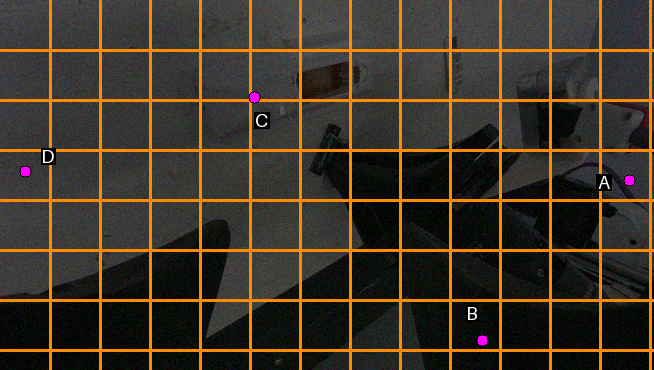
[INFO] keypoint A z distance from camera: 63.7 cm.
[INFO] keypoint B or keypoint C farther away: Keypoint C.
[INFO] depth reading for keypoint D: 16.3 cm.
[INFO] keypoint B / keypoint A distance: 79.5 cm.
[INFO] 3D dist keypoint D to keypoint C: 12.2 cm.
